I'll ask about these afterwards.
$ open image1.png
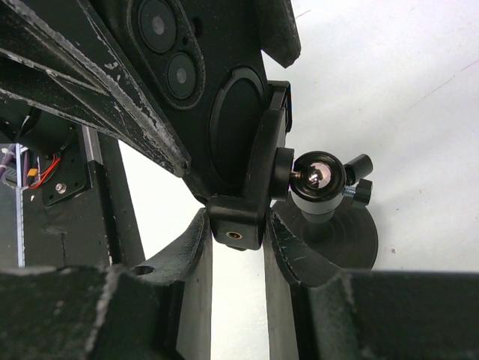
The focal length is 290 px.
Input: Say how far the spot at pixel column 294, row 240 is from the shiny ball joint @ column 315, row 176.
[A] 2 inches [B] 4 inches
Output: A
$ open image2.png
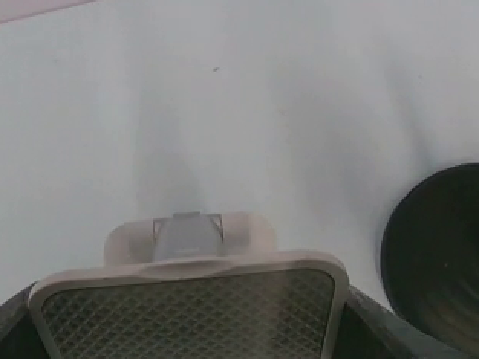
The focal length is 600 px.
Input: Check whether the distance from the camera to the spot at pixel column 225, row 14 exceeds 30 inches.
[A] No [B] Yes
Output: A
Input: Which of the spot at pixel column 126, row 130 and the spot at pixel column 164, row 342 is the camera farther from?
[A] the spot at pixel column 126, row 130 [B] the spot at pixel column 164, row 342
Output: A
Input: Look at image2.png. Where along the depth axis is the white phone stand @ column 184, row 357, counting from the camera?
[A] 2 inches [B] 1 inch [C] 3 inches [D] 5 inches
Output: D
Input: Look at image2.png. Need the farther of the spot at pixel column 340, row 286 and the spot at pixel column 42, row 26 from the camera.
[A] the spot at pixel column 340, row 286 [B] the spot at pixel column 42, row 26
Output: B
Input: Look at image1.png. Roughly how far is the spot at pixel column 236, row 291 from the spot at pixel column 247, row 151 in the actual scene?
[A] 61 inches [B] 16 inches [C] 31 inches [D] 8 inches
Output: D
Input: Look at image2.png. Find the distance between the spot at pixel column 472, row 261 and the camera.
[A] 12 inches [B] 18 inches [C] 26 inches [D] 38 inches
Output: A
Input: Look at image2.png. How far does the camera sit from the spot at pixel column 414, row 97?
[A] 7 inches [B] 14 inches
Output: B
